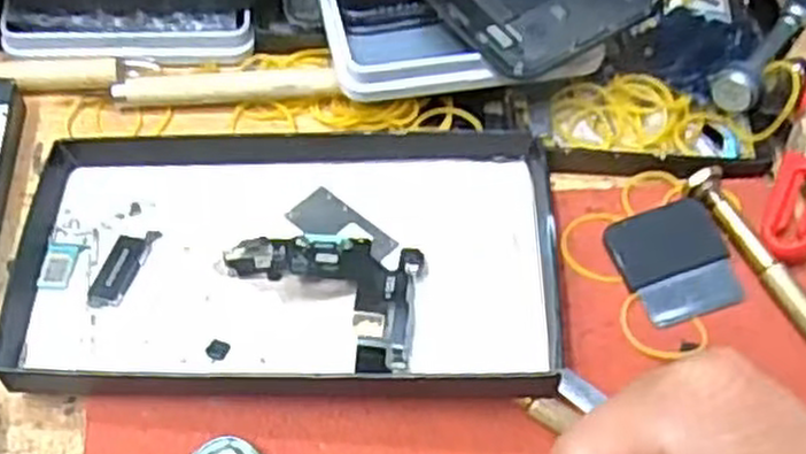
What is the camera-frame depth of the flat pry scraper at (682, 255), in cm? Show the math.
Opposite edges: (652, 209), (692, 318)
Actual size across the line of sight ~ 4.1 cm
Size in pixels = sqrt((692 - 652)**2 + (318 - 209)**2) = 116 px
Focal length ~ 890 px
Distance from the camera = focal length * actual size / size in pixels = 890 * 4.1 / 116 = 31.5 cm
